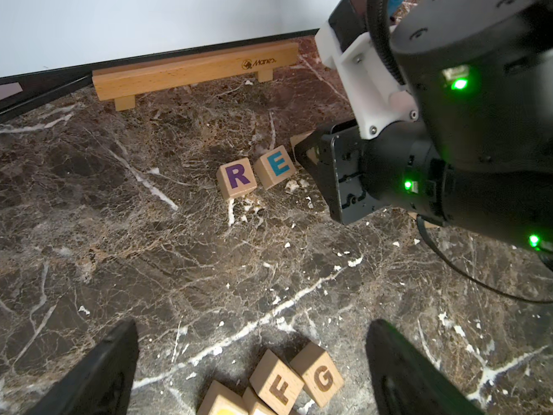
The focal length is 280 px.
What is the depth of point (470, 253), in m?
0.344
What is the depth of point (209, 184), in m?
0.287
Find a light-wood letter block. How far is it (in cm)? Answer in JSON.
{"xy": [275, 382], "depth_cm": 23.0}
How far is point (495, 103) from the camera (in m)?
0.096
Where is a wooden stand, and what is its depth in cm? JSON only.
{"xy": [120, 82], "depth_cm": 23.1}
